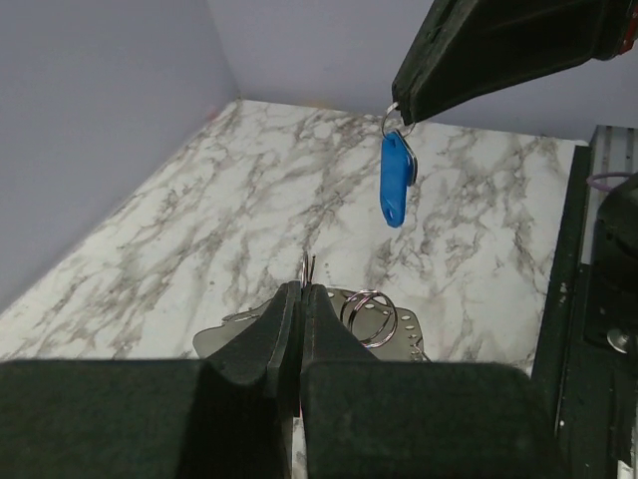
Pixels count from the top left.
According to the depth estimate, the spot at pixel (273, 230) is 61 cm from the camera.
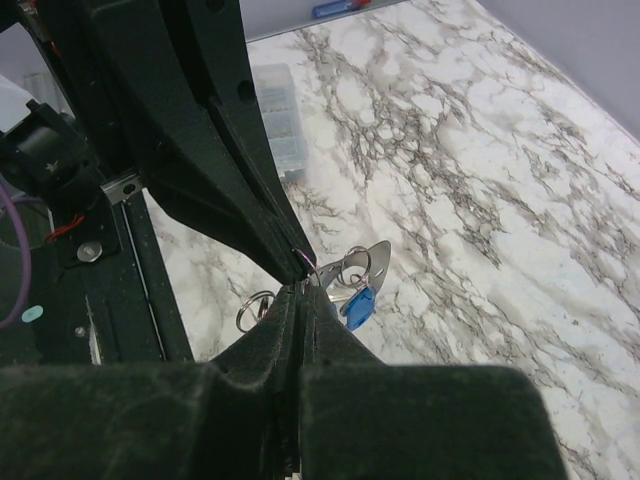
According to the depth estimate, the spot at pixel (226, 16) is 14 cm from the camera.
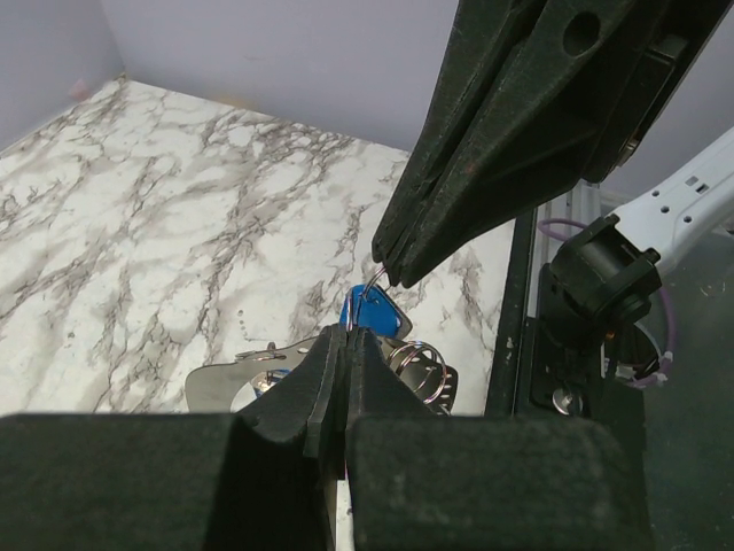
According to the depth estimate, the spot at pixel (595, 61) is 13 cm from the camera.
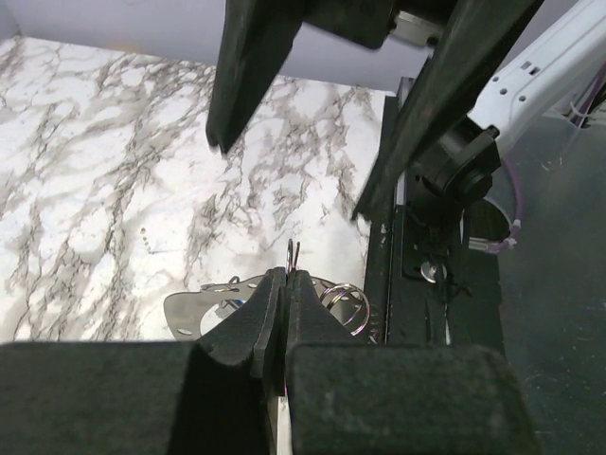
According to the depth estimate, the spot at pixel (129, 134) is 55 cm from the camera.
